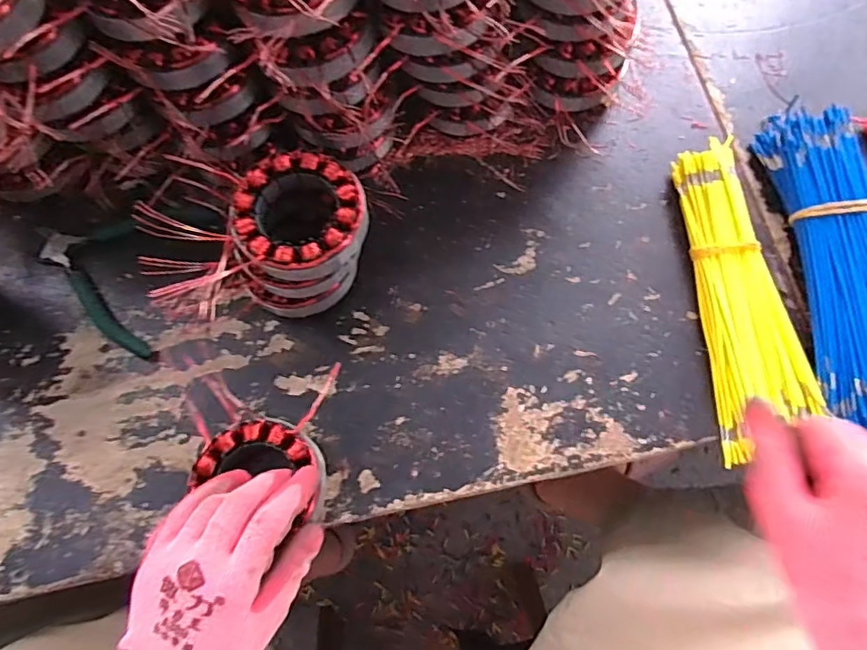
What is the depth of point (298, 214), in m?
0.36
